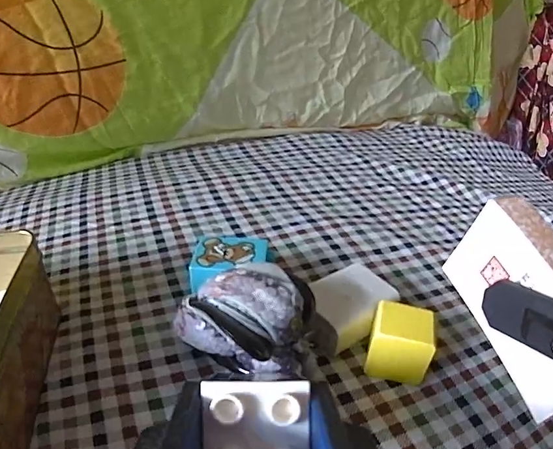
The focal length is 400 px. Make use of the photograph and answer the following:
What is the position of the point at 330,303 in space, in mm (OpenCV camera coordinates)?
(27, 38, 193)

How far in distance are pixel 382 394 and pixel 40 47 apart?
1.197ft

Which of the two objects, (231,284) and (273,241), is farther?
(273,241)

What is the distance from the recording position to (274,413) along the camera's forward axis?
10.2 centimetres

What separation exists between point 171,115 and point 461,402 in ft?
1.15

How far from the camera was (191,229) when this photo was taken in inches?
11.23

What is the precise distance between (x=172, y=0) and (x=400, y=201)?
0.913 ft

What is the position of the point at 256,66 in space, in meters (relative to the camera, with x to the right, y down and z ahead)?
(-0.019, -0.168, 0.400)

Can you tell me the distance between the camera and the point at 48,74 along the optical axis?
296 millimetres

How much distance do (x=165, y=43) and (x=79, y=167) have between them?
150 millimetres

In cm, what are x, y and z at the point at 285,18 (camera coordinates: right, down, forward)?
(1.2, -22.2, 38.6)

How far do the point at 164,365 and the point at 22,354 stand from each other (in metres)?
0.07

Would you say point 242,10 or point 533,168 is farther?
point 533,168

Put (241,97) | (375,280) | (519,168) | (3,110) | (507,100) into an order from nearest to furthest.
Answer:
1. (375,280)
2. (3,110)
3. (241,97)
4. (519,168)
5. (507,100)

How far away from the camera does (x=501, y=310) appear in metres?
0.12

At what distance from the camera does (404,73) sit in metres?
0.49

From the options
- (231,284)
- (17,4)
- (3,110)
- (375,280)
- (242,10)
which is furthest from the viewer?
(242,10)

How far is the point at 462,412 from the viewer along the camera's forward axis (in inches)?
6.22

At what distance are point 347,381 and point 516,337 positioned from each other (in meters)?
0.09

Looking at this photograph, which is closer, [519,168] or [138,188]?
[138,188]

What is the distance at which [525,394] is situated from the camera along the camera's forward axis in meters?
0.12

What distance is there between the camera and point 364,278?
21.1 centimetres

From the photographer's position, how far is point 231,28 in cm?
36.6
